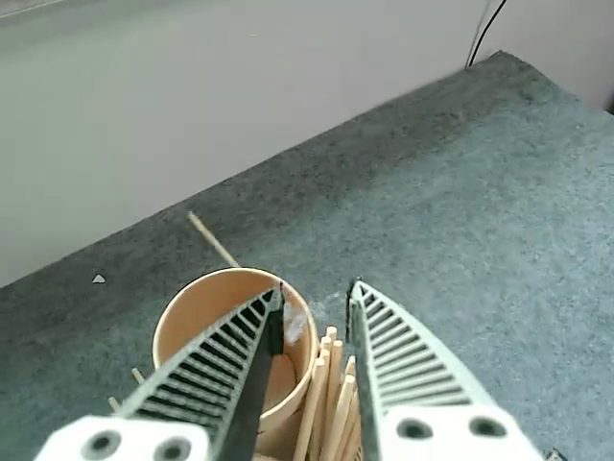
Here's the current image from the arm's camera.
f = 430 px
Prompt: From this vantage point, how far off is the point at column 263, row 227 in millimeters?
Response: 470 millimeters

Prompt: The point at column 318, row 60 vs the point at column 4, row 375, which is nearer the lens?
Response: The point at column 4, row 375

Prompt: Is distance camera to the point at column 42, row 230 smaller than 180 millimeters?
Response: No

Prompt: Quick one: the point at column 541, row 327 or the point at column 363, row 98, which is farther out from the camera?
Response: The point at column 363, row 98

